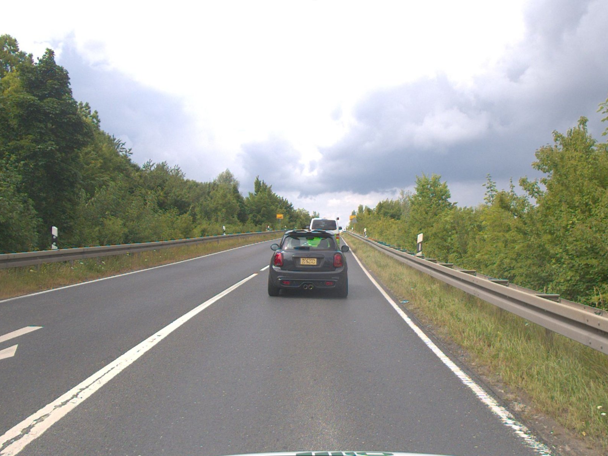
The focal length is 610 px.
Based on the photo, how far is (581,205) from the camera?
1119cm

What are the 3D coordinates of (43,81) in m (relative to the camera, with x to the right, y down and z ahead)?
(-8.77, -4.72, 20.75)

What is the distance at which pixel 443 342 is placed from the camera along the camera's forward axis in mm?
8532

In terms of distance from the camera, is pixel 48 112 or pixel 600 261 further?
pixel 48 112

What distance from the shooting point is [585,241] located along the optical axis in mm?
9093

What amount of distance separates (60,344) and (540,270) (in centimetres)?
799

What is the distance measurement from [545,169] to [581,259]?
2.29 metres

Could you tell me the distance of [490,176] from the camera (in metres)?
19.5

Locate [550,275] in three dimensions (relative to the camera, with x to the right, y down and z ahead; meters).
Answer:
(4.38, 0.81, 10.83)

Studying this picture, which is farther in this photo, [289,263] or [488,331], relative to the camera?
[289,263]

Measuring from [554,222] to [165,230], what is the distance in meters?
26.7

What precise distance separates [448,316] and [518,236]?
394 cm

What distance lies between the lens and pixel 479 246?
1808 centimetres

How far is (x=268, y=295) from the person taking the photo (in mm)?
13496

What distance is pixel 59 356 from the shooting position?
7014 millimetres

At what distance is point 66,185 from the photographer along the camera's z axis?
67.6ft

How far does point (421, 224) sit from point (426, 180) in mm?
3890

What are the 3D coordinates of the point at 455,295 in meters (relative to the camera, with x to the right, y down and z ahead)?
(3.02, 1.28, 12.21)

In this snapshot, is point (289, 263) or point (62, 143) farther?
point (62, 143)

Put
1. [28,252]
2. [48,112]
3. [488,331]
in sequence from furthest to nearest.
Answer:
[48,112]
[28,252]
[488,331]

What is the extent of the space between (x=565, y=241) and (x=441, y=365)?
492cm

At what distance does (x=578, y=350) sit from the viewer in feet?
21.5

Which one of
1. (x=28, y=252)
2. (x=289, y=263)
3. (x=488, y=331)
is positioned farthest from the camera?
(x=28, y=252)
